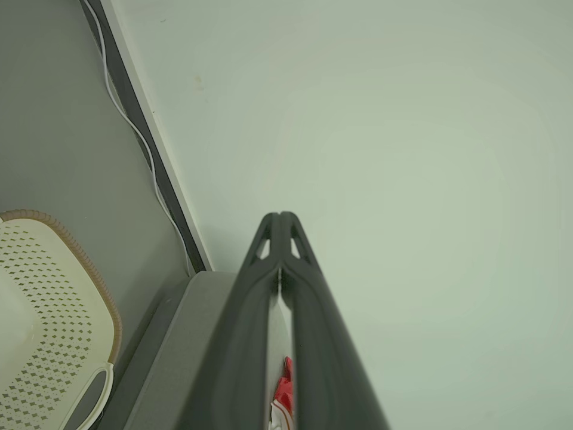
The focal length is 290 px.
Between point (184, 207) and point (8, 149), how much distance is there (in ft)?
1.349

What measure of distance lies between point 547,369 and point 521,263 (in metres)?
0.394

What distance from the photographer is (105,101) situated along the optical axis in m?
0.561

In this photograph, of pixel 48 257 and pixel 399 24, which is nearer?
pixel 48 257

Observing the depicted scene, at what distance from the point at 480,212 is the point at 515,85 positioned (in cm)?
27.9

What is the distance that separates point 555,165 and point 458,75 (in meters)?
0.273

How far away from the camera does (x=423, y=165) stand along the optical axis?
596 mm

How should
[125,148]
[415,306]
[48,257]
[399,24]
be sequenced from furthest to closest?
[415,306] > [125,148] > [399,24] > [48,257]

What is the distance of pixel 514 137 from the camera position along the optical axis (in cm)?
53.0

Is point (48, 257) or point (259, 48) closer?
point (48, 257)

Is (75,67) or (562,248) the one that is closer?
(75,67)

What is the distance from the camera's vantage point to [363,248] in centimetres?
78.0

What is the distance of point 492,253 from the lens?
713 millimetres

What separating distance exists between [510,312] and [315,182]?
0.621 metres

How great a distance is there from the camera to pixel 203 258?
892 mm

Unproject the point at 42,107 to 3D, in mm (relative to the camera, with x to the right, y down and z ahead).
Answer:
(-397, -175, 435)

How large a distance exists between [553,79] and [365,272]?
0.570 metres

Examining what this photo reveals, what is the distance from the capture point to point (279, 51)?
49.3cm

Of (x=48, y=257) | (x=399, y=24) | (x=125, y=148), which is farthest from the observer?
(x=125, y=148)

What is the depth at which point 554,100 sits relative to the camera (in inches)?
18.48

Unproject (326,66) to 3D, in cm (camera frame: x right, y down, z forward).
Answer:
(7.0, -25.9, 50.2)

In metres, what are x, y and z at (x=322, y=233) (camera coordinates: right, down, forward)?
(0.092, 0.049, 0.770)

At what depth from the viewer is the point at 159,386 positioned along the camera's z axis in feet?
1.635
